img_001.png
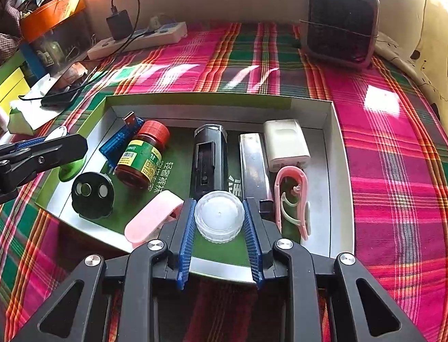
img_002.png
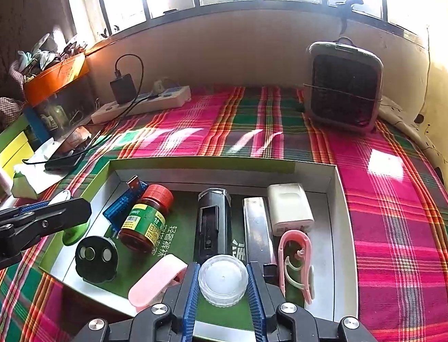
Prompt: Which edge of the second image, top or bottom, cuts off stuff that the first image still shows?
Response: bottom

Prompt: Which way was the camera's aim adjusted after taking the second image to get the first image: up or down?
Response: down

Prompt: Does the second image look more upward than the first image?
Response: yes

